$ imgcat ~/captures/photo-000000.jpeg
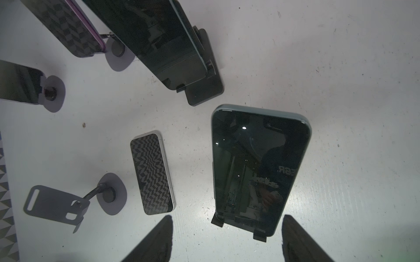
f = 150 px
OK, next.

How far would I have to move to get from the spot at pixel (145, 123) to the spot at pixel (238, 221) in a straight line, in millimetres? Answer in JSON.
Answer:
{"result_mm": 258}
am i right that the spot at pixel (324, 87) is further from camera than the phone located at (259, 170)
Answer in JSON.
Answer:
{"result": true}
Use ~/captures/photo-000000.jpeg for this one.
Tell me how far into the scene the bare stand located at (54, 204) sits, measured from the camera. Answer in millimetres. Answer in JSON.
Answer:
{"result_mm": 251}
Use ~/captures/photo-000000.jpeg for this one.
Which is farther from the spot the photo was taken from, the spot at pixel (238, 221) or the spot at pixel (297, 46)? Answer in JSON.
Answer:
{"result": "spot at pixel (297, 46)"}
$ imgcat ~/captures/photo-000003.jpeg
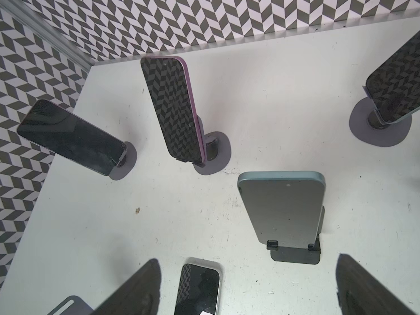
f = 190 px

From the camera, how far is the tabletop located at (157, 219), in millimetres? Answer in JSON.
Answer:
{"result_mm": 380}
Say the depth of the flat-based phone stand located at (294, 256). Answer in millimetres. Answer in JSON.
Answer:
{"result_mm": 251}
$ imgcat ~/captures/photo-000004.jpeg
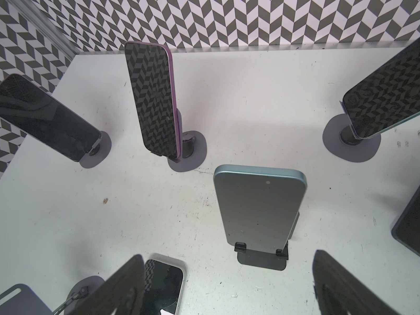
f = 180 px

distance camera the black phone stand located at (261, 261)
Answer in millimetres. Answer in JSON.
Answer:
{"result_mm": 241}
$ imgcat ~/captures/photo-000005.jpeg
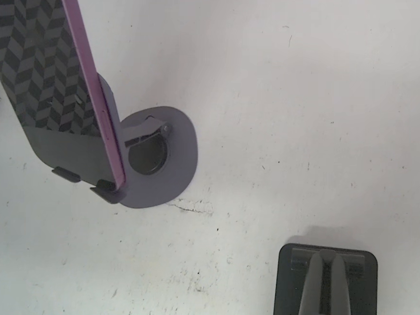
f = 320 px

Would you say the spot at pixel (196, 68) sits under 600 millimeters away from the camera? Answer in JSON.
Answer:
{"result": true}
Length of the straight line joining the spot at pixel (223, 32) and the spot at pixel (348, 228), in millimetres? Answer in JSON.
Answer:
{"result_mm": 197}
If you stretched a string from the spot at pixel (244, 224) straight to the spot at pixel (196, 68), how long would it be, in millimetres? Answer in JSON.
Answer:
{"result_mm": 141}
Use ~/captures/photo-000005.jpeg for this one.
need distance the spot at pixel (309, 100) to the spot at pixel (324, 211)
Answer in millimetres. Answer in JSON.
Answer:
{"result_mm": 87}
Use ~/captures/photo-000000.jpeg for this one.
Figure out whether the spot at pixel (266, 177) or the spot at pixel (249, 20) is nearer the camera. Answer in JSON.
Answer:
{"result": "spot at pixel (266, 177)"}
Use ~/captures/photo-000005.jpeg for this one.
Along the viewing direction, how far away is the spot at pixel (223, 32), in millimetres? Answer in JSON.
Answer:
{"result_mm": 304}
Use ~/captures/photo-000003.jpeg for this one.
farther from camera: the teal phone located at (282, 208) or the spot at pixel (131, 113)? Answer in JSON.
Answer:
{"result": "spot at pixel (131, 113)"}
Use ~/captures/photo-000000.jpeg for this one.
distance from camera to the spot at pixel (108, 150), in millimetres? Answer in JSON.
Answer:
{"result_mm": 337}
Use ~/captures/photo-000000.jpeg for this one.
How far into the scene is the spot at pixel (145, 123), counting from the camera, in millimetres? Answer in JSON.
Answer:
{"result_mm": 309}
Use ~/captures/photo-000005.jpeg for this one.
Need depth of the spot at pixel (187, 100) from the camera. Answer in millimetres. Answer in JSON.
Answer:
{"result_mm": 295}
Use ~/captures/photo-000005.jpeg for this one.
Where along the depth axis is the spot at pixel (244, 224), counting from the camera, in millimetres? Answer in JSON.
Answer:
{"result_mm": 248}
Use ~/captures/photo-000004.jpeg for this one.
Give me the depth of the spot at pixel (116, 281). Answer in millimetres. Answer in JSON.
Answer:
{"result_mm": 73}
